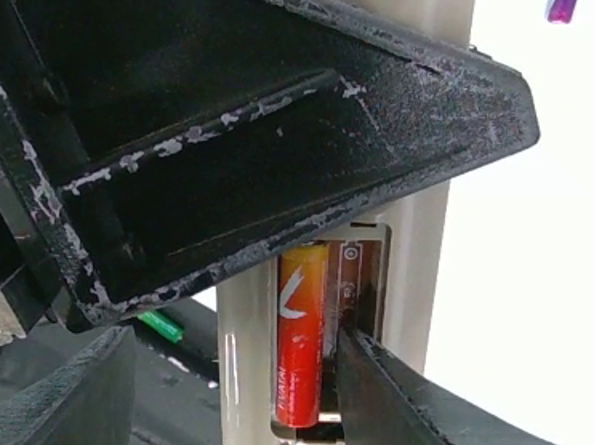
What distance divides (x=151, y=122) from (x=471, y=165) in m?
0.06

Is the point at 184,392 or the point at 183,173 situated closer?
the point at 183,173

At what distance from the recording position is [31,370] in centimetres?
39.2

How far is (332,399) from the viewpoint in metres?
0.15

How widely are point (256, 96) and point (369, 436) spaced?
0.06 meters

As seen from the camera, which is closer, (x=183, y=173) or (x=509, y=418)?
(x=183, y=173)

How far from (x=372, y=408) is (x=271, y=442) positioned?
0.05 meters

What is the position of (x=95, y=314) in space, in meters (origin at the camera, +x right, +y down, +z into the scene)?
(-0.034, 0.015, 0.102)

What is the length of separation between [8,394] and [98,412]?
34.3 cm

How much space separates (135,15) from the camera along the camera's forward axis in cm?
10.2

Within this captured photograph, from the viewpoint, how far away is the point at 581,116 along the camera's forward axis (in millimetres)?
323

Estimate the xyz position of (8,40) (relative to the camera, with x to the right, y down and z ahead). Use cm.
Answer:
(-4.5, -2.9, 9.6)

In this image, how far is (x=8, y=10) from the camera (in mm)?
99

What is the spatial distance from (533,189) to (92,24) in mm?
277

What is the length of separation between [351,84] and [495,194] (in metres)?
0.25

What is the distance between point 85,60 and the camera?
0.10 meters

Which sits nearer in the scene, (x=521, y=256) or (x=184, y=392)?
(x=521, y=256)

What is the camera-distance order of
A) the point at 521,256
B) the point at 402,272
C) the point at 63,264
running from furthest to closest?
the point at 521,256
the point at 402,272
the point at 63,264

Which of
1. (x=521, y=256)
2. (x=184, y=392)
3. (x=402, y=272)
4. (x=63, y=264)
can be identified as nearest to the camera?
(x=63, y=264)

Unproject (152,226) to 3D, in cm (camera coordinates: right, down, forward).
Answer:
(-2.6, 0.1, 11.2)

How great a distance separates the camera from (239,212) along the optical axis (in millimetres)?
113

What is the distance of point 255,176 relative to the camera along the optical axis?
0.366 ft

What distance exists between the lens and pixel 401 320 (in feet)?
0.45
